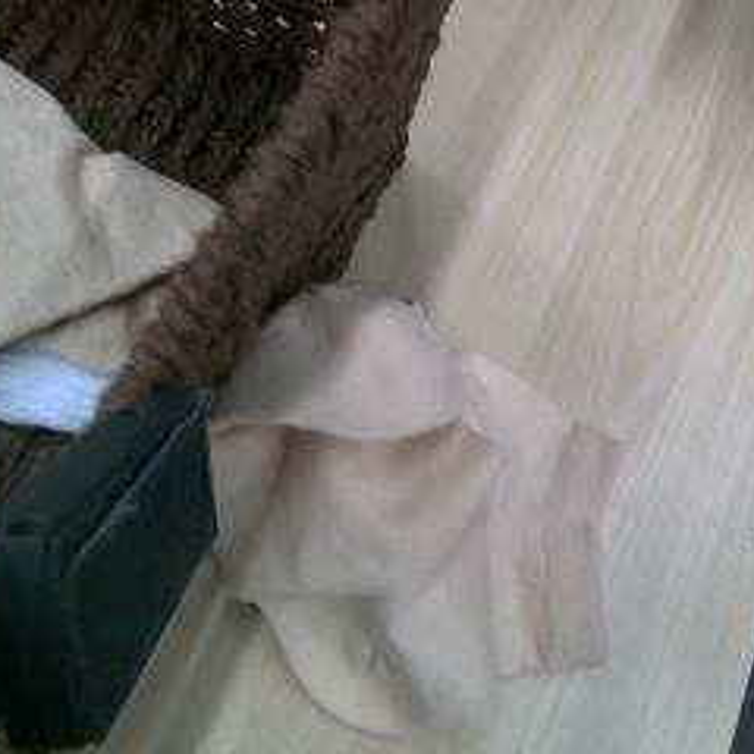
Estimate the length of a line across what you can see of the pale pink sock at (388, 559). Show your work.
True size ≈ 11.2 cm
Edge pixels: (301, 688), (513, 375)
Size in pixels = √((513 - 301)² + (688 - 375)²) = 378 px
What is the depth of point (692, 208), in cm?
26.0
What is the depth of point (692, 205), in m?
0.261
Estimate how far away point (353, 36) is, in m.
0.106
